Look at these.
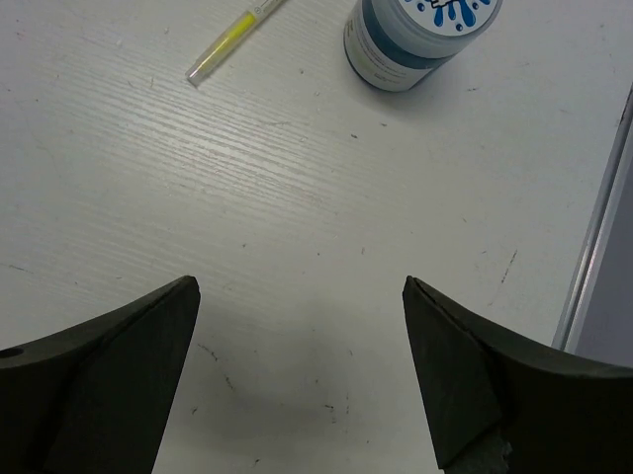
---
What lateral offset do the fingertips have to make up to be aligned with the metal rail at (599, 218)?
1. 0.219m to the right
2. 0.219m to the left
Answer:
1.
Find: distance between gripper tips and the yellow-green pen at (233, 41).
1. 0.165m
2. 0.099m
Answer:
1.
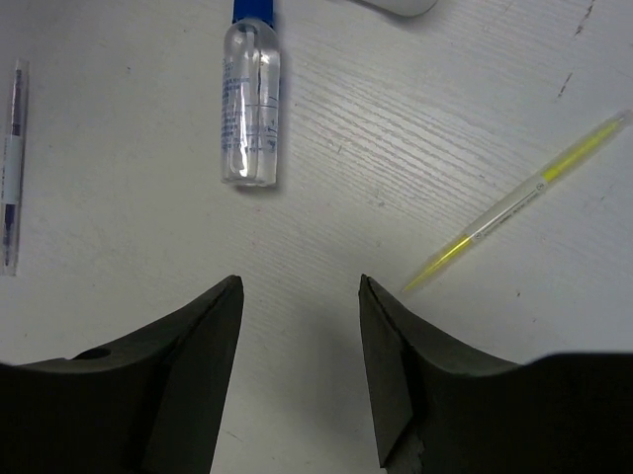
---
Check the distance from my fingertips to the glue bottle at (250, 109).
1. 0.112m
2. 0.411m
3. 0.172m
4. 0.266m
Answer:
1.
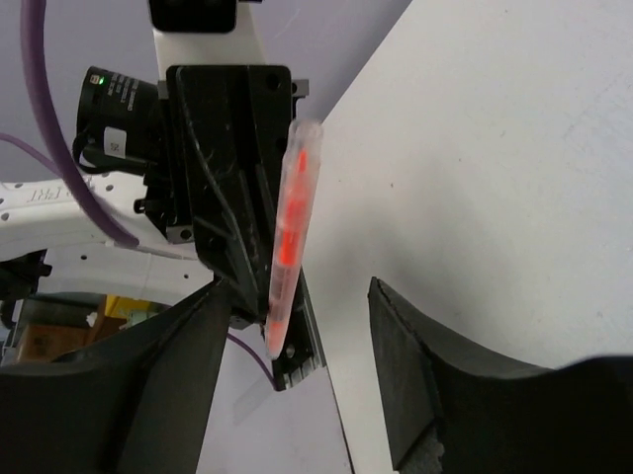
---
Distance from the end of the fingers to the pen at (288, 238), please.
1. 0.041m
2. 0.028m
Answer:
1.
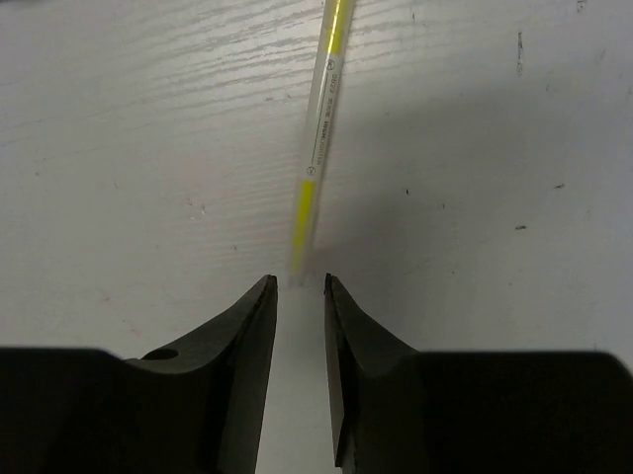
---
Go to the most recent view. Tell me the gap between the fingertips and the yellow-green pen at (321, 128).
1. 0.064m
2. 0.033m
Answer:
1.
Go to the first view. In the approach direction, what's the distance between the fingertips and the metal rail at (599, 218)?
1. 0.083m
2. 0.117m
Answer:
2.
